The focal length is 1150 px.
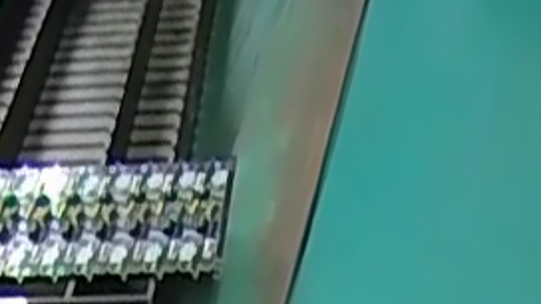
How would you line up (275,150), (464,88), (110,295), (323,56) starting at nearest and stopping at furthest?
(110,295) → (275,150) → (323,56) → (464,88)

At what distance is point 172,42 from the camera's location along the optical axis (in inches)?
27.84

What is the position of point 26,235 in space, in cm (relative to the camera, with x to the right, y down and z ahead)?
(-11.2, 3.8, 53.0)

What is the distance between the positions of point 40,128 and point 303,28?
6.49 inches

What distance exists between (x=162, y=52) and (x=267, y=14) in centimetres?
6.9

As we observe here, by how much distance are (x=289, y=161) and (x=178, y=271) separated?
111 mm

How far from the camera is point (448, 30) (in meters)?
0.973

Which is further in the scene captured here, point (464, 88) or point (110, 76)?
point (464, 88)

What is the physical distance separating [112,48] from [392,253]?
1.207 feet

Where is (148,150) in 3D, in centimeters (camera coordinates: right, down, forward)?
(-6.6, -0.1, 62.0)

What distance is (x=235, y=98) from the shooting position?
0.662 m

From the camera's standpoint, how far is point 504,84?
975 millimetres

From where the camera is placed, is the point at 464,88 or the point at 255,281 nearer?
the point at 255,281

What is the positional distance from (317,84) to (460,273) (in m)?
0.311

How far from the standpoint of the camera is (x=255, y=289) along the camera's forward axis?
0.525 meters

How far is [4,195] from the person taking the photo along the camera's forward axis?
54.7cm

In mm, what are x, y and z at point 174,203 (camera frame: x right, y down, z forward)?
(-45, 24, 534)

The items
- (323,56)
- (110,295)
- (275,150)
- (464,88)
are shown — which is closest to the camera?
(110,295)

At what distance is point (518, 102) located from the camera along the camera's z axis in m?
0.945

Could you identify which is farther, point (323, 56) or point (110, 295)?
point (323, 56)

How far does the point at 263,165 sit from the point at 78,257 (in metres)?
0.114

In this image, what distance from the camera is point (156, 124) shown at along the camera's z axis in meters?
0.636

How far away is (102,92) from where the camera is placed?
660 mm
